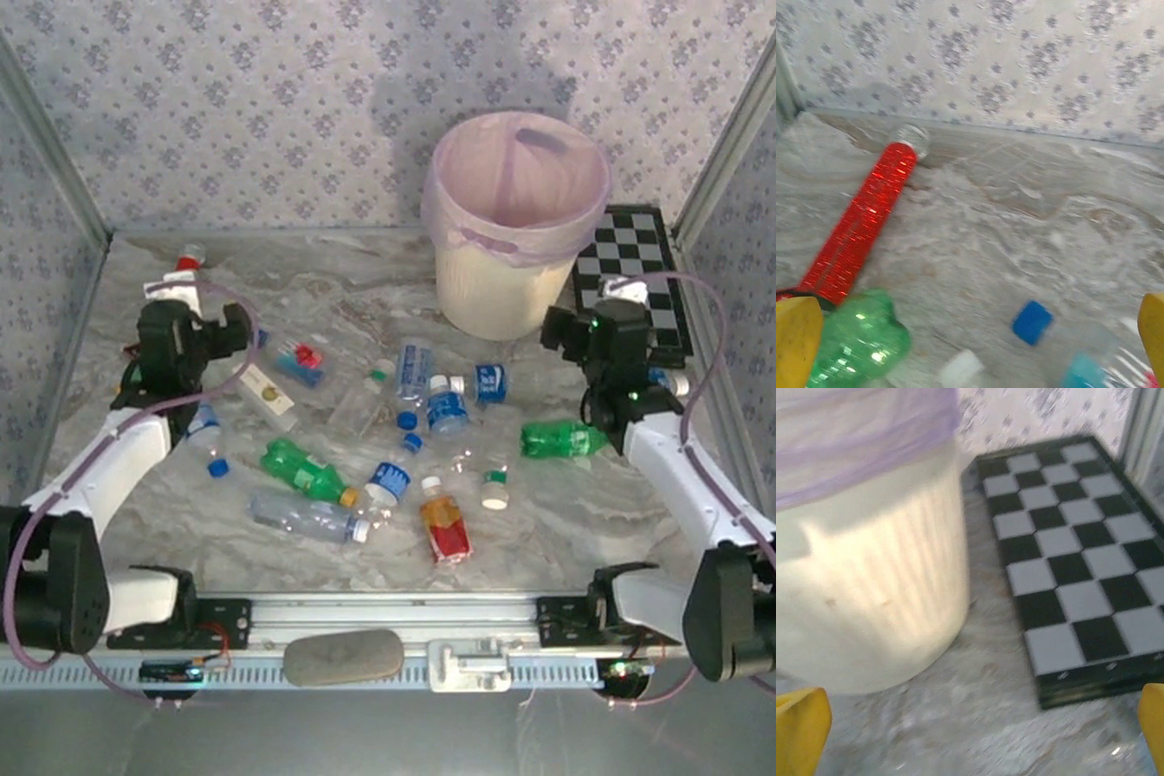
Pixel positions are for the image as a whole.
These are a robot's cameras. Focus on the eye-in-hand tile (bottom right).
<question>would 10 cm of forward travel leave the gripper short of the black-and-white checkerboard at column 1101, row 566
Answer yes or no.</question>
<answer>yes</answer>
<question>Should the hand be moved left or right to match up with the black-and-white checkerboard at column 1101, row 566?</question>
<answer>For the black-and-white checkerboard at column 1101, row 566, it's right.</answer>
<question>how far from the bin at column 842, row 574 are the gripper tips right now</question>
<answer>Estimated at 109 mm.</answer>
